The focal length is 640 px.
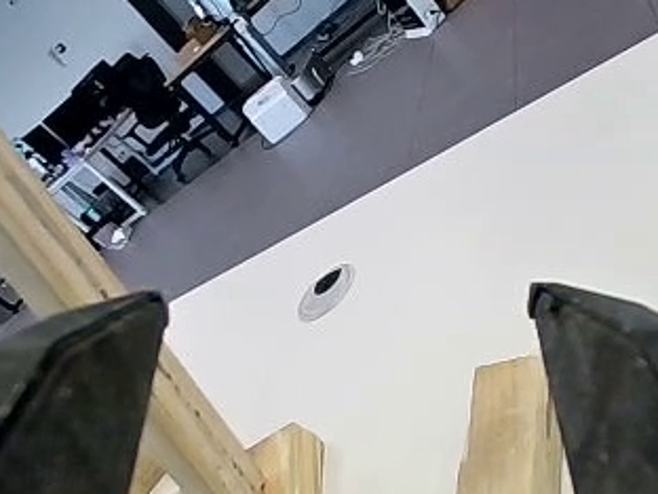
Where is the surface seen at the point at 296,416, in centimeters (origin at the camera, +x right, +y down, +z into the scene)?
(-2.1, 11.3, 42.8)

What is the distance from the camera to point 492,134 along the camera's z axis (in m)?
0.501

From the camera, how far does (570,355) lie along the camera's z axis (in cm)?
8.7

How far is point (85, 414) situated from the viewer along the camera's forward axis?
78 millimetres

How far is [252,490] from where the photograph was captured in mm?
338

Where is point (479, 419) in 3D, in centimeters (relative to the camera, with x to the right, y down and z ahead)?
(6.9, 7.8, 28.8)

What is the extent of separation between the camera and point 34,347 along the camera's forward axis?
2.99 inches

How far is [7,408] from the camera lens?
0.067 meters

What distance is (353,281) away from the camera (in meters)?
0.506

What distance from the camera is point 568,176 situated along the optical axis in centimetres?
39.9

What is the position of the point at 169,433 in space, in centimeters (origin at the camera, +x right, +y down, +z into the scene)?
(-7.3, 8.6, 30.3)

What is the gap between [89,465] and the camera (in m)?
0.077
